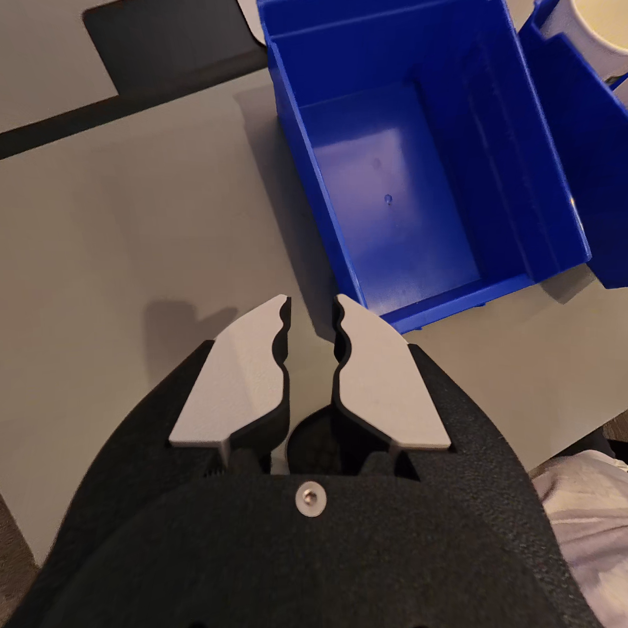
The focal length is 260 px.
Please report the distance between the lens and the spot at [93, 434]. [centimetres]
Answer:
26.9 cm
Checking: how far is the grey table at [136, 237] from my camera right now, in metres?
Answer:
0.281 m
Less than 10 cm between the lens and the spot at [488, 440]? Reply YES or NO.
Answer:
YES
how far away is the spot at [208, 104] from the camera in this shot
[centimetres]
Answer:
29.5 cm
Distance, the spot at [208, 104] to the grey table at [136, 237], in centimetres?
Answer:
17.0 cm
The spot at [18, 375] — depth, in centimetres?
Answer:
26.2 cm
